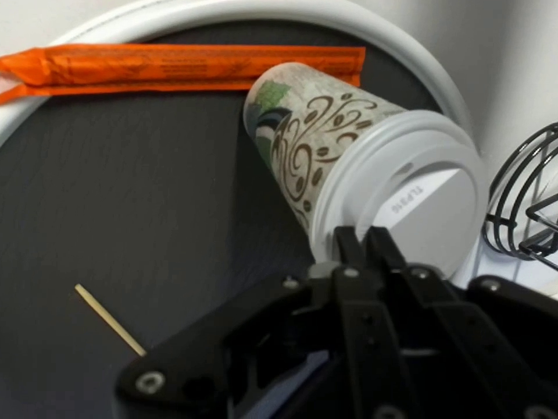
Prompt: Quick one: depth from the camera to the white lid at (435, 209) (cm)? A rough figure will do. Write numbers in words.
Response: seventeen centimetres

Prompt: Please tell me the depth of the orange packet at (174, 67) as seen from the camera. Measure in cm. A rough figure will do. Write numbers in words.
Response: twenty-three centimetres

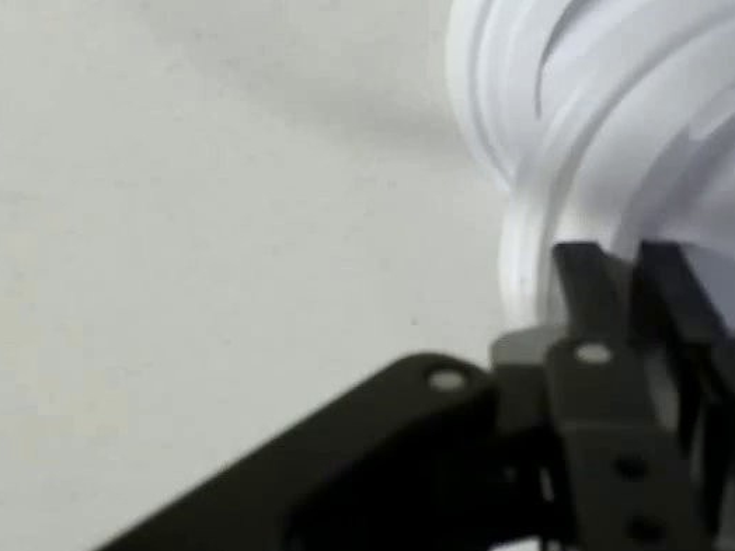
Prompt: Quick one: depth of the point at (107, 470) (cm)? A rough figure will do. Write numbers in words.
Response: twenty-six centimetres

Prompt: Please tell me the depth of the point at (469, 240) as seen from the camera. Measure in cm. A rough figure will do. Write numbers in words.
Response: twenty-three centimetres

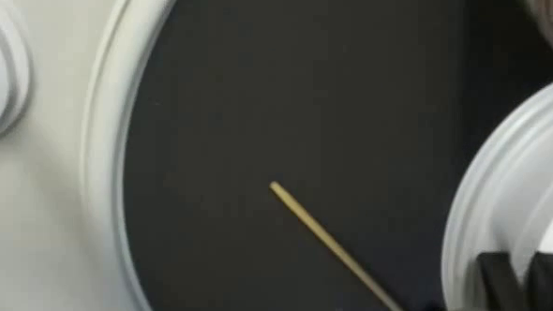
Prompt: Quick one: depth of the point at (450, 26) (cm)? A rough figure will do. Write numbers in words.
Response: thirty-three centimetres

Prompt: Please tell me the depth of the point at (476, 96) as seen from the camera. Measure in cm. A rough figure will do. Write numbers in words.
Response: thirty-six centimetres

